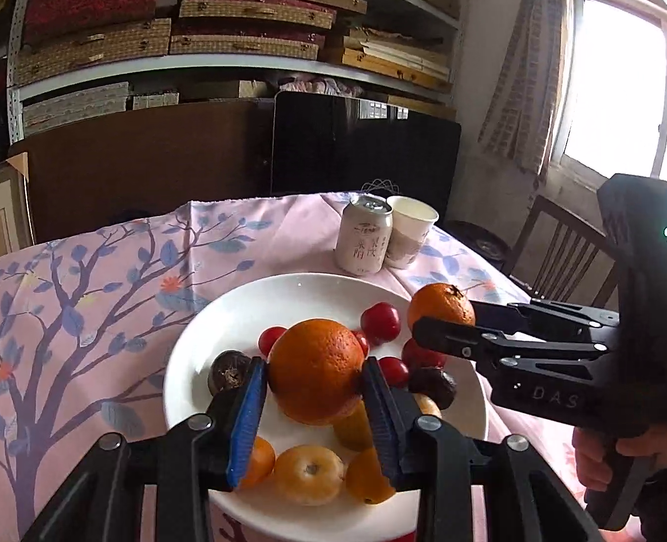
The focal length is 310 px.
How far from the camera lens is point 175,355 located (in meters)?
0.20

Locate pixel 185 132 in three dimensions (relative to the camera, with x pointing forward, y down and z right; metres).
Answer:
(0.827, -0.458, -0.465)

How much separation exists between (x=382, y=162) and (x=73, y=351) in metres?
1.20

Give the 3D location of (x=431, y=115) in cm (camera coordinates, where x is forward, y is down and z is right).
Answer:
(119.6, -70.0, 44.8)

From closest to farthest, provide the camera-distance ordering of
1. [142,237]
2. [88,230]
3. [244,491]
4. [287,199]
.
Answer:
[244,491] < [142,237] < [287,199] < [88,230]

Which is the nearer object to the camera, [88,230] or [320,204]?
[320,204]

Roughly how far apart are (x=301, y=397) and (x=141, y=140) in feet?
3.25

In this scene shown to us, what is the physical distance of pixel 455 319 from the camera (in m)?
0.17

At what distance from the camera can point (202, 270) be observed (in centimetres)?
33.7

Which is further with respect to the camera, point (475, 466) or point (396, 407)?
point (396, 407)

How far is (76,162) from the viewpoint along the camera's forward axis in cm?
65.5

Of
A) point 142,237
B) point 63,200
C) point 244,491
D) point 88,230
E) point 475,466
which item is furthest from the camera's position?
point 88,230

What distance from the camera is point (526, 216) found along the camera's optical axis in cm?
123.4

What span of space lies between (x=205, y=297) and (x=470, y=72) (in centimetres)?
165.5

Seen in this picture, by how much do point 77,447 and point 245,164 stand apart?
998mm

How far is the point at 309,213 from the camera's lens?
0.51 meters

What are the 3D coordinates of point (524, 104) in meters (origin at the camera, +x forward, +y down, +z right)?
(1.004, -0.748, 0.855)

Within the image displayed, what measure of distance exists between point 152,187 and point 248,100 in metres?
0.43

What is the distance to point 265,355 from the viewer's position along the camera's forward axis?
0.790 ft

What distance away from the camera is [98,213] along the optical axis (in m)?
0.77

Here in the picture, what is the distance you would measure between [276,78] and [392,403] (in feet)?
4.08

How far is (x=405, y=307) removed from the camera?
30.8 cm
